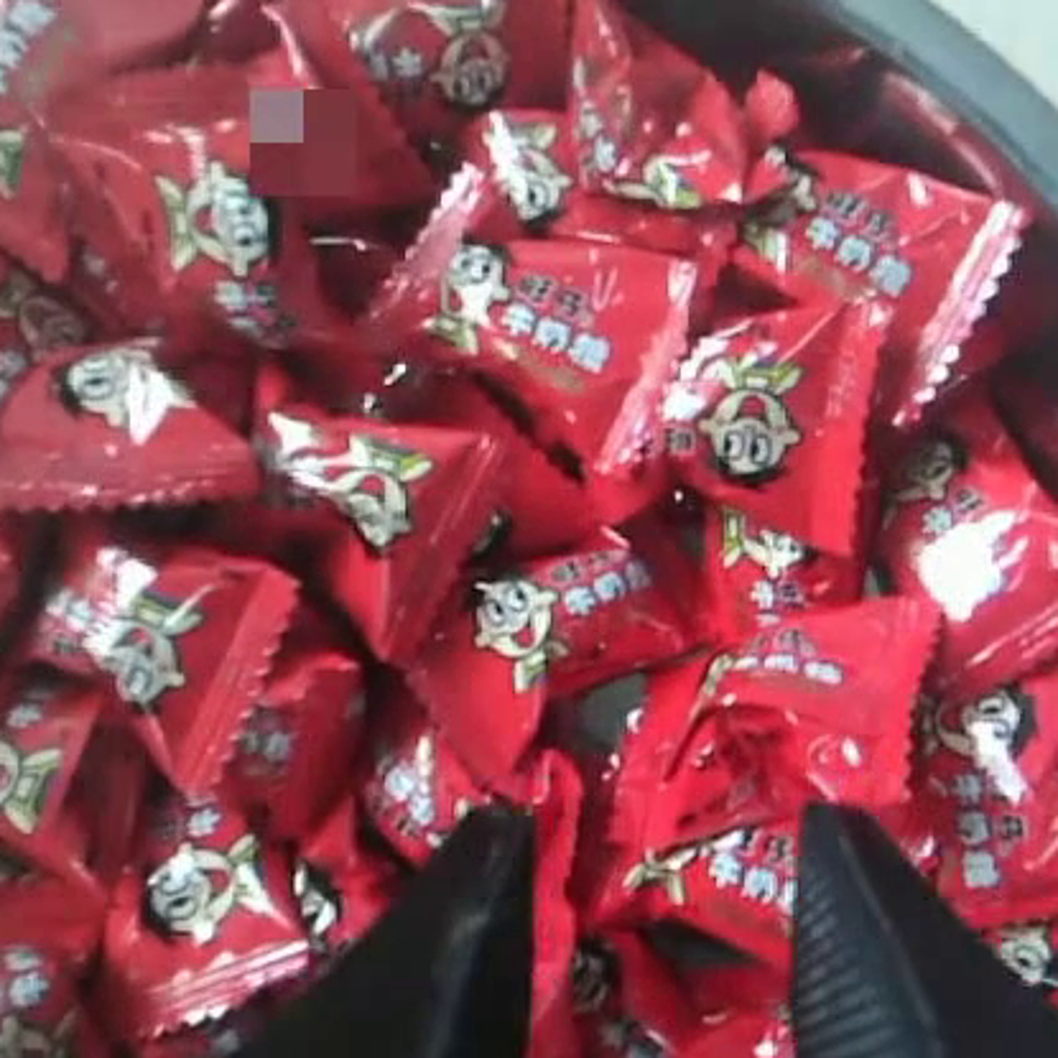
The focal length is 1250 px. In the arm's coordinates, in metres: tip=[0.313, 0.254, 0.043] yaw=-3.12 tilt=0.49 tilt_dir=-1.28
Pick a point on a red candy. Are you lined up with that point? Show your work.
Red candy: pixel (1018, 574)
Where the gripper would land: (695, 857)
Error right in the picture ≈ 0.040 m
Error up in the picture ≈ 0.035 m
Picture right, in the arm's axes = (cos(yaw), sin(yaw)) = (cos(-3.12), sin(-3.12)) = (-1.000, -0.022)
Picture up, in the arm's axes = (-sin(yaw), cos(yaw)) = (0.022, -1.000)
Move = error right · picture right + error up · picture up = 0.040 · (-1.000, -0.022) + 0.035 · (0.022, -1.000) = (-0.039, -0.036) m
New position = tip + move = (0.313, 0.254) + (-0.039, -0.036) = (0.274, 0.218) m
Distance to move = √((-0.039)² + (-0.036)²) = 0.053 m
Lined up (within 0.02 m)? 0.053 ≥ 0.02, so no
